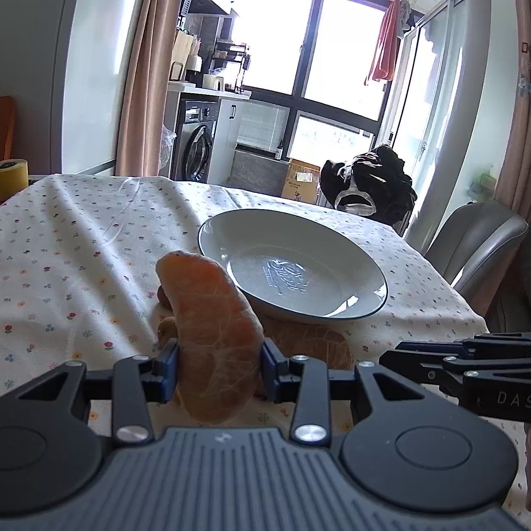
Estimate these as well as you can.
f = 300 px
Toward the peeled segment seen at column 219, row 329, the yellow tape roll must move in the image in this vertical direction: down.
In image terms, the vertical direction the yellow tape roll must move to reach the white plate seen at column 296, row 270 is down.
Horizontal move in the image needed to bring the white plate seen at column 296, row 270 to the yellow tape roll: left.
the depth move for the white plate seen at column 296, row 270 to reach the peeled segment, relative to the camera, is closer
